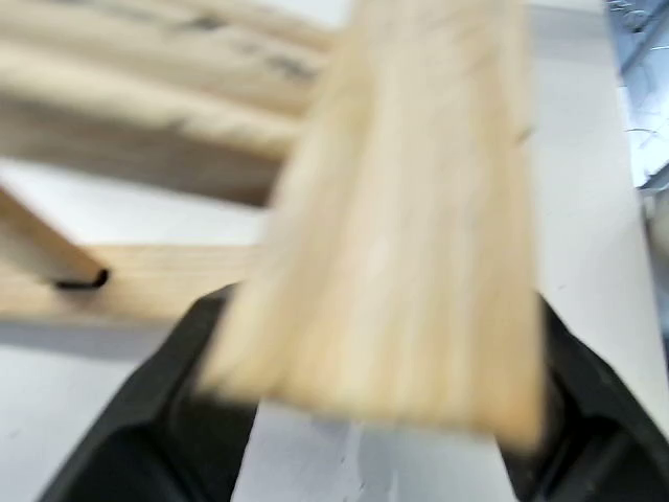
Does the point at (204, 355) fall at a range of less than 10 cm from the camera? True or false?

True.

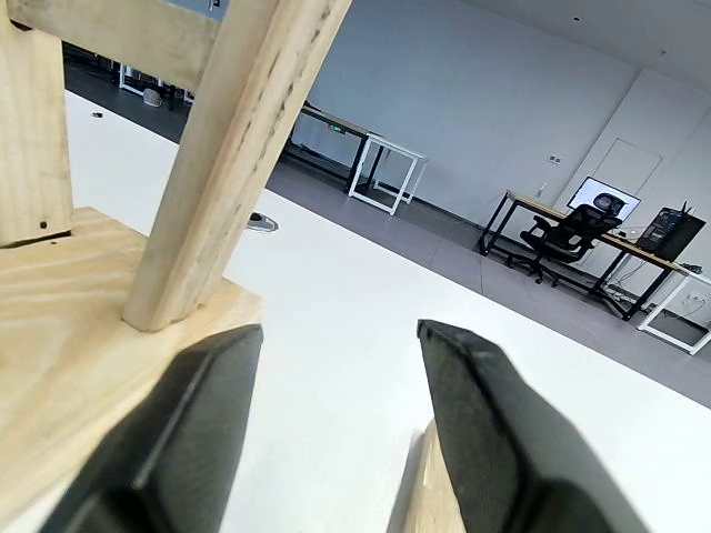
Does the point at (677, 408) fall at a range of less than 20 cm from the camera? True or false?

False.

